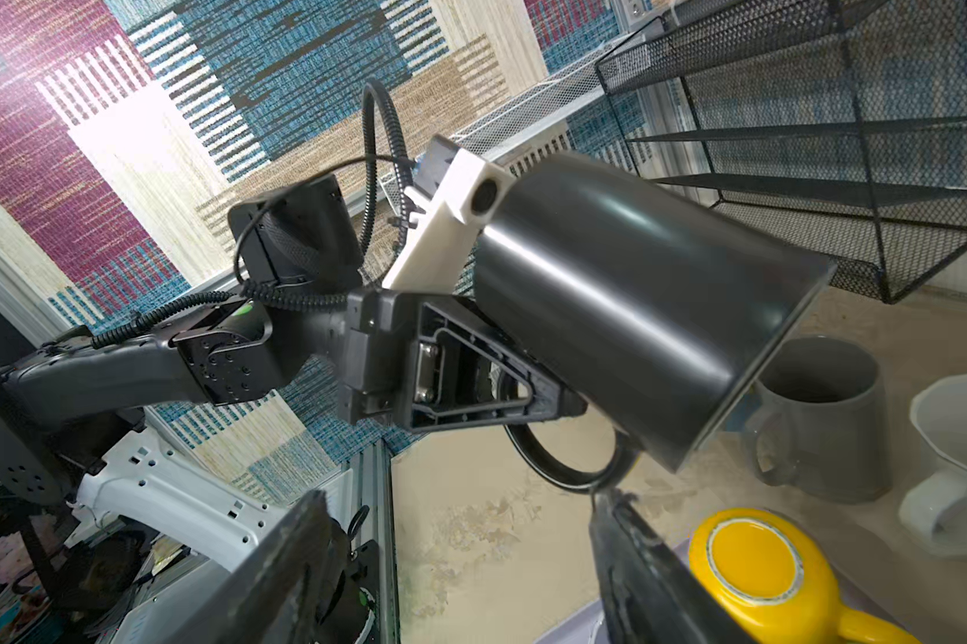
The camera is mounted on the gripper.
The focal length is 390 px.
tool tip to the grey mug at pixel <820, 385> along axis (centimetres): 21.3
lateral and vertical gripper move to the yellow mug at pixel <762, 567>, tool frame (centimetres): right 19.4, then down 17.1
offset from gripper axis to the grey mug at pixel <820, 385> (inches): right 12.9, then down 5.5
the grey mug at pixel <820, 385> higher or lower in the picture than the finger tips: higher
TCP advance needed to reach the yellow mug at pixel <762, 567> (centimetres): 8.4
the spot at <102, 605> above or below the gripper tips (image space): below
